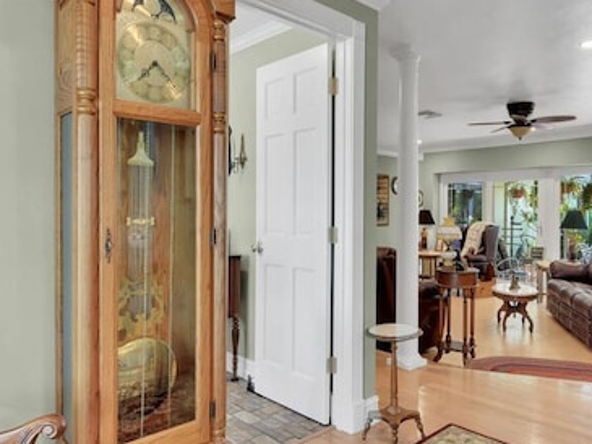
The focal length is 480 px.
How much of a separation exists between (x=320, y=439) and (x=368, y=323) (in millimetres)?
684

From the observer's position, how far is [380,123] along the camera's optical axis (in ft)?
24.5

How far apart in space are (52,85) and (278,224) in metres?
1.63

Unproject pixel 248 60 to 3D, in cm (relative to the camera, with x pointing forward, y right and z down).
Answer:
(371, -32, -121)

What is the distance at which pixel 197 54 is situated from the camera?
5.86ft

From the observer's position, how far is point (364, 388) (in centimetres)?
284

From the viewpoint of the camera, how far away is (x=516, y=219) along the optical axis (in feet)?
27.6

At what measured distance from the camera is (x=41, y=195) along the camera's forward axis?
183cm

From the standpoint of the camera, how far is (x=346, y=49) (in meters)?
2.75

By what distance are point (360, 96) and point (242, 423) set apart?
2.04m

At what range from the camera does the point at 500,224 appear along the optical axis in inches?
343

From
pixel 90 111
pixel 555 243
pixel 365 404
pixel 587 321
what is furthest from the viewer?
pixel 555 243

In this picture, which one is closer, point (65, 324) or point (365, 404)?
point (65, 324)

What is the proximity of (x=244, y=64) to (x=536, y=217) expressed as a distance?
21.0 ft

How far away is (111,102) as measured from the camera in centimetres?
163

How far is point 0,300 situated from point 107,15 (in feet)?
3.22

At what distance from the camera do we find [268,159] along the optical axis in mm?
3317

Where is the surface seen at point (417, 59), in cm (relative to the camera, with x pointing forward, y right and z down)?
(391, 103, -137)

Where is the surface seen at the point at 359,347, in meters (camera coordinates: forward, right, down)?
(2.77, 0.38, 0.72)

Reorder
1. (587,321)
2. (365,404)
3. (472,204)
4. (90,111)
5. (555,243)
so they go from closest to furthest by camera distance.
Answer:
(90,111) → (365,404) → (587,321) → (555,243) → (472,204)

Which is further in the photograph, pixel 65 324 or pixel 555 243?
pixel 555 243

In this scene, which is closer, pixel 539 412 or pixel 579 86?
pixel 539 412

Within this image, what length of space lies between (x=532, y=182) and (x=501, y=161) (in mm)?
671
